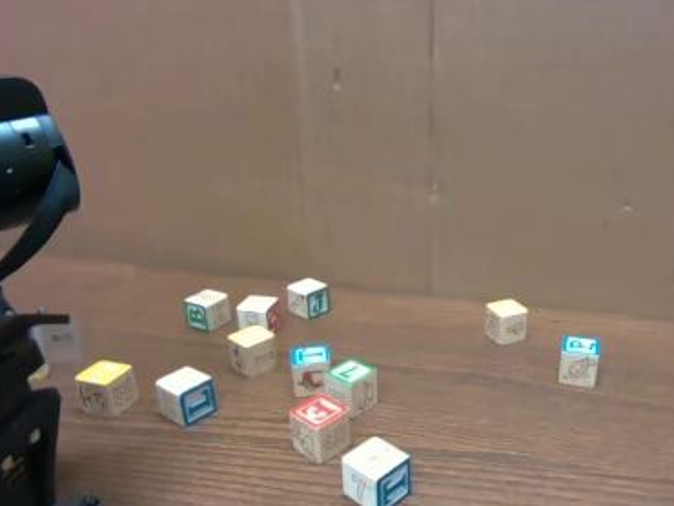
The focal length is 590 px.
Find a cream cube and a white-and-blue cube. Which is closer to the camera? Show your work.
Cream cube: at (377, 466), depth ≈ 35.1 cm
White-and-blue cube: at (580, 346), depth ≈ 48.3 cm
Comparison: 35.1 < 48.3
Closer to the camera: cream cube
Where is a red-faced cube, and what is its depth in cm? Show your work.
Pixel: (321, 425)
Opposite edges: (316, 395), (326, 460)
Size in pixels = √((326 - 316)² + (460 - 395)²) = 66 px
True size ≈ 4.5 cm
Distance = focal length · true size / size in pixels = 590 · 4.5 / 66 = 40.2 cm
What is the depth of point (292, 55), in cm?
59.6
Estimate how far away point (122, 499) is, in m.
0.369
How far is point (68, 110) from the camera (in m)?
0.706
